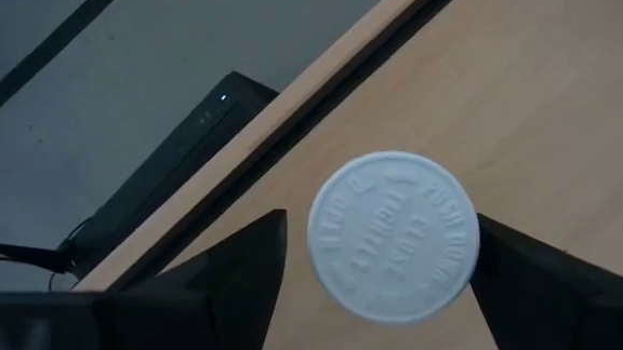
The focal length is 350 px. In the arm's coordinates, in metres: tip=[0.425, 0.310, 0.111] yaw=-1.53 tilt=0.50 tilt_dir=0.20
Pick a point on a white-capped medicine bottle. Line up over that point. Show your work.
White-capped medicine bottle: pixel (394, 236)
Spot straight below the gripper: (379, 229)
Offset right in the image ≈ 0.003 m
Offset up in the image ≈ 0.000 m
Image right, in the arm's axes = (cos(yaw), sin(yaw)) = (cos(-1.53), sin(-1.53)) = (0.041, -0.999)
Image up, in the arm's axes = (-sin(yaw), cos(yaw)) = (0.999, 0.041)
Move = offset right × image right + offset up × image up = 0.003 × (0.041, -0.999) + 0.000 × (0.999, 0.041) = (0.000, -0.003) m
Goal = tip + move = (0.425, 0.310) + (0.000, -0.003) = (0.425, 0.307) m
Distance to move = √(0.000² + (-0.003)²) = 0.003 m
Lined up before moving (within 0.02 m)? 0.003 < 0.02, so yes
